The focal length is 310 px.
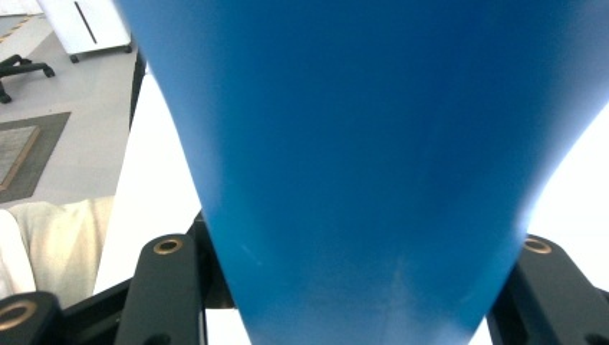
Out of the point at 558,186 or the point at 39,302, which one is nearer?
the point at 39,302

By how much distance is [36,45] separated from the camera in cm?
258.7

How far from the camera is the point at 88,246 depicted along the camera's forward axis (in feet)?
1.104

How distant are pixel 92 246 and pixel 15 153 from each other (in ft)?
5.429

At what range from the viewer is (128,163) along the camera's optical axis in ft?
0.777

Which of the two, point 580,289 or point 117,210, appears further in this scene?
point 117,210

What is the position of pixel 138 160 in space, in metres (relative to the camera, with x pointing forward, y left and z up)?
(0.239, 0.126, 0.010)

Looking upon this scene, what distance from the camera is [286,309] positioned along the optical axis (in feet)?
0.226

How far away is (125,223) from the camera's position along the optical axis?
0.636ft

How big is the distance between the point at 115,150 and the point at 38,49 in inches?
73.59

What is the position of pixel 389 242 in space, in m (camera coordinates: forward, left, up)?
(0.053, -0.015, -0.012)

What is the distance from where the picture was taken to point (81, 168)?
1.384 metres

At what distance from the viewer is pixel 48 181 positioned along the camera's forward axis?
4.382 feet

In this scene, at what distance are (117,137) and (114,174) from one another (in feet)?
0.968

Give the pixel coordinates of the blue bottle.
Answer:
(359, 144)

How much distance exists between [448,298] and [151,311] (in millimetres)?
59

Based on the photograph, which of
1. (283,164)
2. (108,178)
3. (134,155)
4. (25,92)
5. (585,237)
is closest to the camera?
(283,164)

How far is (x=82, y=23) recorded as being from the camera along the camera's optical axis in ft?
7.348
